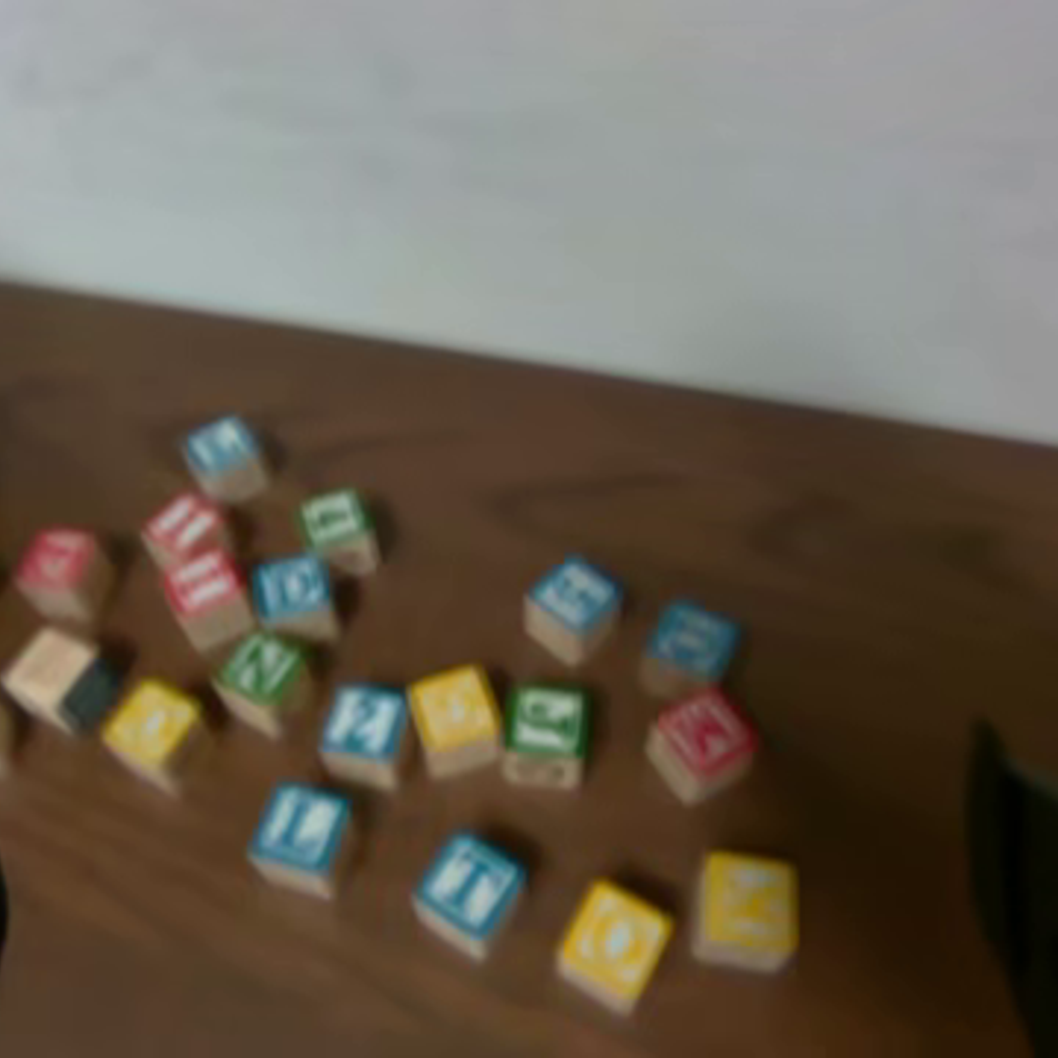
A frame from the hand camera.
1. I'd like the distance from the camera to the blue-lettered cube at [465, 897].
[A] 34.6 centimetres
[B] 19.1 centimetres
A
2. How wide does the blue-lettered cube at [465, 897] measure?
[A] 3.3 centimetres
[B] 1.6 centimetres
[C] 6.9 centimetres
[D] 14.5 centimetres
A
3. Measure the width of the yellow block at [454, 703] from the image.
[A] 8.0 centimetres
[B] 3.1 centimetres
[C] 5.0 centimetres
B
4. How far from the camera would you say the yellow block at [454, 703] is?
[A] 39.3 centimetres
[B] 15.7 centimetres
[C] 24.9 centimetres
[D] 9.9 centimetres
A
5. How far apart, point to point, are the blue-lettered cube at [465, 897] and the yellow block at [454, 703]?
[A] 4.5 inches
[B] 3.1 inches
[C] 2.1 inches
B
